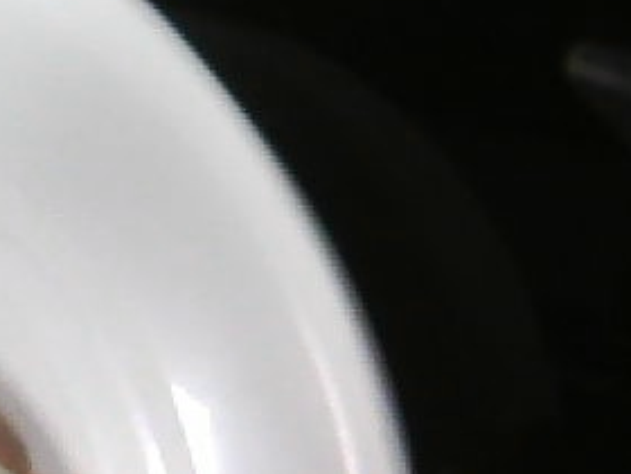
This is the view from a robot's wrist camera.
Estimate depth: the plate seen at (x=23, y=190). 14.6 cm
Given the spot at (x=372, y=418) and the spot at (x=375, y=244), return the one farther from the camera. the spot at (x=375, y=244)
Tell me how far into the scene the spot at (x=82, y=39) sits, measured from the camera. 13.7 cm
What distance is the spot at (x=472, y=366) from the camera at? 14.4 cm
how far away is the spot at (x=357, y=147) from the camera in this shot 15.4 cm
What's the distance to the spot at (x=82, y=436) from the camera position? 14.2 cm
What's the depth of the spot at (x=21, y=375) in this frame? 14.6 cm
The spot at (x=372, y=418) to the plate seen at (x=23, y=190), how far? 5.7 cm
